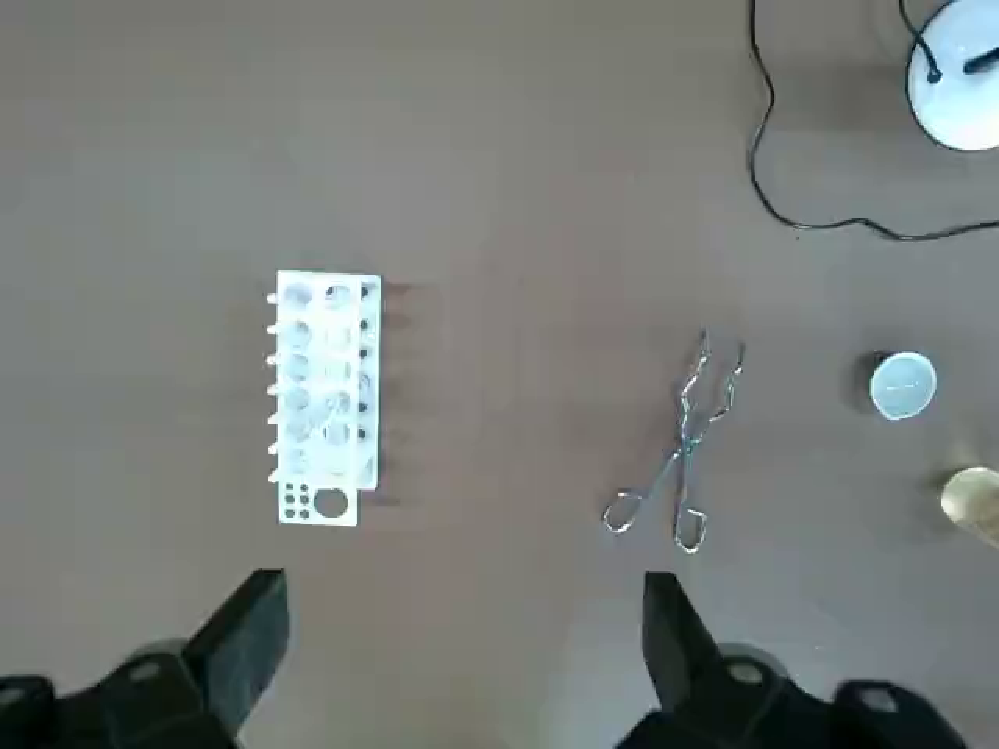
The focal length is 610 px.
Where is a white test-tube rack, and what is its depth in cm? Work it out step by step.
Pixel: (325, 398)
Endpoints: (324, 273), (324, 525)
Size in pixels = 525 - 273 = 252 px
Actual size ≈ 22.2 cm
Distance = focal length · actual size / size in pixels = 610 · 22.2 / 252 = 53.7 cm
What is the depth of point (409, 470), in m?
0.632
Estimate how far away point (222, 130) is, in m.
0.565
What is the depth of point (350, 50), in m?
0.552
